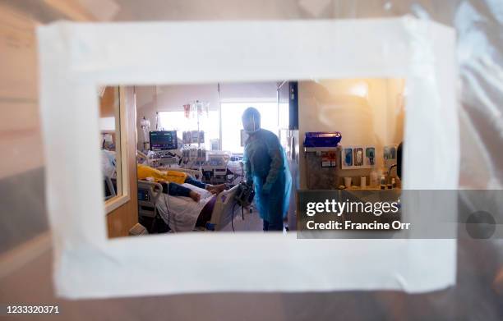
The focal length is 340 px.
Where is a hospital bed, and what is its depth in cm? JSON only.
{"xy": [156, 197], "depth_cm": 411.2}
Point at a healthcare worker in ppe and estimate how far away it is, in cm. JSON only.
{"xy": [265, 171], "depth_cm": 415.4}
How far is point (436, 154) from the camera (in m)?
1.383
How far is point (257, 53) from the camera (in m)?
1.352
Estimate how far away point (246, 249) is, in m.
1.392
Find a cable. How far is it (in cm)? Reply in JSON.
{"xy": [167, 208], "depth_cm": 416.0}
